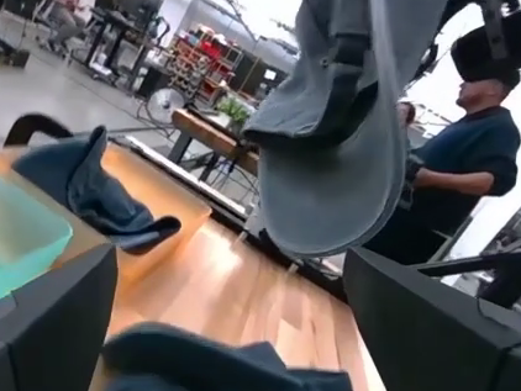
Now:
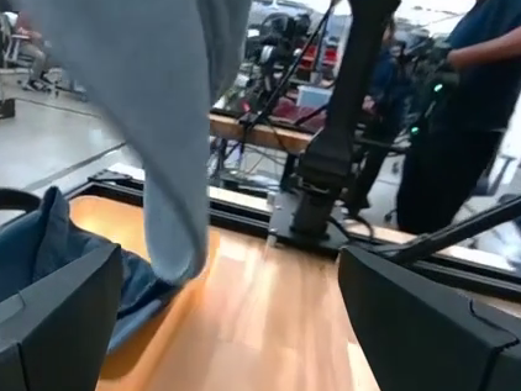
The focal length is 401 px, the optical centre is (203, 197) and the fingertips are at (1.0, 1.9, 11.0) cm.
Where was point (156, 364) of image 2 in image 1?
[145, 274]
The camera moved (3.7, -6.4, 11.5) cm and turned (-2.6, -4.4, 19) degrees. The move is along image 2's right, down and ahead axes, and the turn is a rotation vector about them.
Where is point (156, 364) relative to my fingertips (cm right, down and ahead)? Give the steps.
Same point in image 1: (145, 274)
Lens distortion: small
With the camera's turn undone = (145, 274) rotated by (2.6, 4.4, -19) degrees = (201, 265)
Shift in y = 265 - 364 = -99 px
Pixels from centre = 265 - 197 = 68 px
Depth = (focal length * move down - pixels from centre * move ahead) / shift = (401 * (-6.4) - 68 * 11.5) / (-99) = (-2566.4 - 782) / (-99) = -3348.4 / (-99) = 33.8 cm
Right of the camera = (x - centre x) * depth / focal length = (156 - 203) * 33.8 / 401 = -4.0 cm
Down from the camera = (y - centre y) * depth / focal length = (364 - 197) * 33.8 / 401 = 14.1 cm
From the fingertips = (right, down, depth) - fingertips = (-4.0, 14.1, 33.8) - (1.0, 1.9, 11.0) = (-5.0, 12.2, 22.8) cm
Between the fingers? no
